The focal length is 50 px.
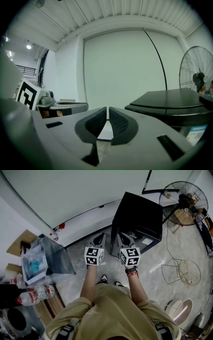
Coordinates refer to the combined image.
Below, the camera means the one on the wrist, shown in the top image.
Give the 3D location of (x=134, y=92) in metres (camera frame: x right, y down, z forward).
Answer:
(0.499, 0.178, 0.855)

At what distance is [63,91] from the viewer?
3.088 ft

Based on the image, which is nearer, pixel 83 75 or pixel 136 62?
pixel 136 62

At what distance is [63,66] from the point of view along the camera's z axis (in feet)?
3.268

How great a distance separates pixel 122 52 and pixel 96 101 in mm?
1140

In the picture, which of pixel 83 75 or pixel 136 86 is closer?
pixel 136 86

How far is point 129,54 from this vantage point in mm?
892

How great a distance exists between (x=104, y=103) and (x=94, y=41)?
4.975 ft

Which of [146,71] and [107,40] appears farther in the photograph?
[107,40]

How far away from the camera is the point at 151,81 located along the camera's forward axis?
0.791 metres

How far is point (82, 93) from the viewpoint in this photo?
3.159 feet

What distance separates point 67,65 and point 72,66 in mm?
207

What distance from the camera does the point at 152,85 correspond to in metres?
0.782

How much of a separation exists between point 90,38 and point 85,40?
0.505 ft

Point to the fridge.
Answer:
(169, 99)

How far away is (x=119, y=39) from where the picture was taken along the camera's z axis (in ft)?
3.084

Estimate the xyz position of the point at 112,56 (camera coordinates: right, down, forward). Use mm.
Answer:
(98, -539, 962)

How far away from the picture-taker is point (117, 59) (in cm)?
93.6
